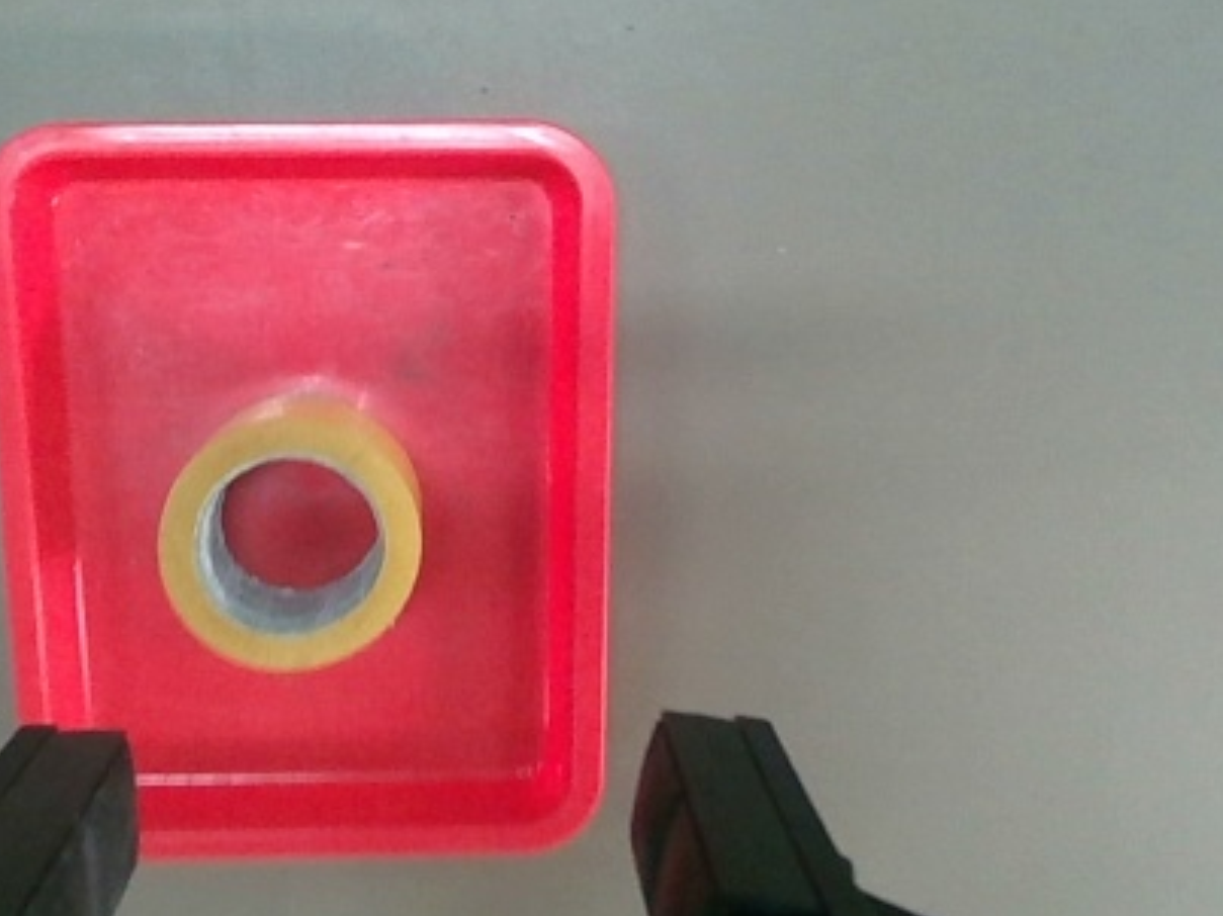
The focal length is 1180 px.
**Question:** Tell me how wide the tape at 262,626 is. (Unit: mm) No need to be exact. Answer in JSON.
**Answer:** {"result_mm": 110}

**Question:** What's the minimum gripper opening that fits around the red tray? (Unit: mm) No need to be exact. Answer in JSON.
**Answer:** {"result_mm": 265}

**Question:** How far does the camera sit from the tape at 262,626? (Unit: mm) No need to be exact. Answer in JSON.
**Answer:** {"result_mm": 510}

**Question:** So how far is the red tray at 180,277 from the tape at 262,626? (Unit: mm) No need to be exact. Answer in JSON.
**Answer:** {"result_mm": 157}

